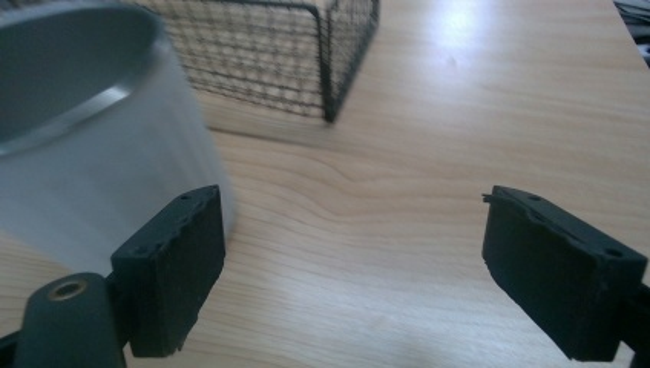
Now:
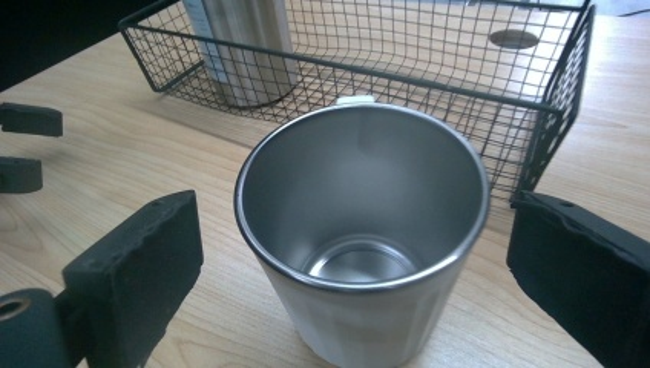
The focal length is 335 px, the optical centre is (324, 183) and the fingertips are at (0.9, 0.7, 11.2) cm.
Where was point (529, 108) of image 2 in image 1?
[288, 7]
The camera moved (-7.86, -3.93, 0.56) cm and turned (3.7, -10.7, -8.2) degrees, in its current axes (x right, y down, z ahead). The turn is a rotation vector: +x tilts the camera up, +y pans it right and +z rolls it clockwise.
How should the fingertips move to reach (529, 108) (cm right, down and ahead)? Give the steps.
In image 1: (288, 7)
Lens distortion: small
With the camera's turn undone = (288, 7) rotated by (-3.7, 10.7, 8.2) degrees = (374, 34)
Shift in x = 374 - 529 = -155 px
Pixels from centre = 374 - 324 = 50 px
Depth = (focal length * move right - pixels from centre * move ahead) / shift = (335 * (-7.86) - 50 * 0.56) / (-155) = (-2633.1 - 28) / (-155) = -2661.1 / (-155) = 17.2 cm
Right of the camera ≈ 10.7 cm
Down from the camera ≈ -3.9 cm
From the fingertips = (right, down, depth) - fingertips = (10.7, -3.9, 17.2) - (0.9, 0.7, 11.2) = (9.8, -4.6, 6.0) cm
Between the fingers? no
